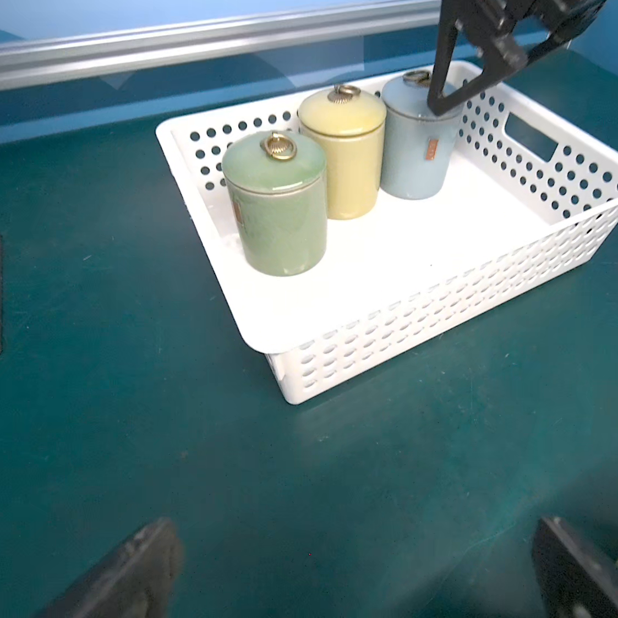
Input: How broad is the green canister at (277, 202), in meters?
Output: ~0.070 m
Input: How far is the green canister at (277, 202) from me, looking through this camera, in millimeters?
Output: ~261 mm
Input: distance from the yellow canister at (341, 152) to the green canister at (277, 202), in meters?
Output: ~0.087 m
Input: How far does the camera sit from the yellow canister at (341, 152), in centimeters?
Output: ~31.4 cm
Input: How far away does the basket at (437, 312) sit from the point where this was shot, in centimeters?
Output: ~25.7 cm
